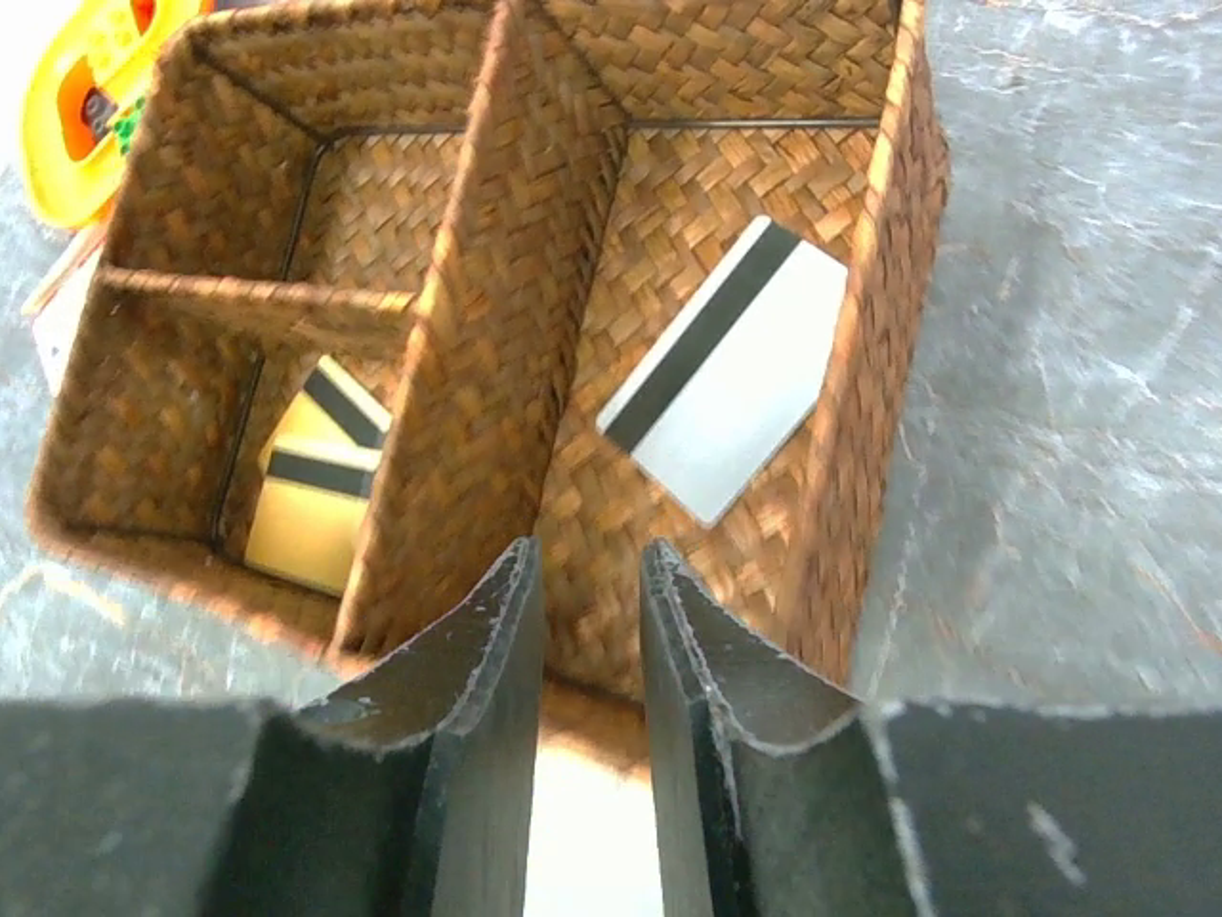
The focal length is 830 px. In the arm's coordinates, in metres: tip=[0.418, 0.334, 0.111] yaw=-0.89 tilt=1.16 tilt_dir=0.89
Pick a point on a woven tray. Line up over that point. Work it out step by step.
Woven tray: at (421, 170)
Going straight down, the gripper lands at: (745, 589)
Offset right in the image ≈ -0.125 m
Offset up in the image ≈ 0.168 m
Image right, in the arm's axes = (cos(yaw), sin(yaw)) = (cos(-0.89), sin(-0.89)) = (0.629, -0.777)
Image up, in the arm's axes = (-sin(yaw), cos(yaw)) = (0.777, 0.629)
Move = offset right × image right + offset up × image up = -0.125 × (0.629, -0.777) + 0.168 × (0.777, 0.629) = (0.052, 0.203) m
Goal = tip + move = (0.418, 0.334) + (0.052, 0.203) = (0.470, 0.537) m
Length of the move = √(0.052² + 0.203²) = 0.210 m
Lined up to begin with (within 0.02 m)? 0.210 ≥ 0.02, so no
